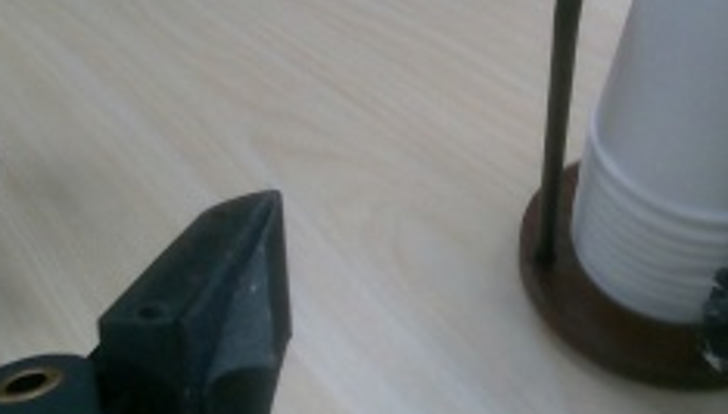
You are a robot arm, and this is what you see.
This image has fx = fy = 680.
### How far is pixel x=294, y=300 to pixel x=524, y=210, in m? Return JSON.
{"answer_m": 0.095}

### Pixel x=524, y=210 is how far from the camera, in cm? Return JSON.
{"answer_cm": 26.2}

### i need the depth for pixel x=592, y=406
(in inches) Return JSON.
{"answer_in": 8.5}

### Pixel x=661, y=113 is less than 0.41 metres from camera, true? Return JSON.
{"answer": true}

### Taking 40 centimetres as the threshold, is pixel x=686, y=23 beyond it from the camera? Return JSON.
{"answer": false}

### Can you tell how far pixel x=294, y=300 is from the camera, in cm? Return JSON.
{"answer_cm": 25.7}

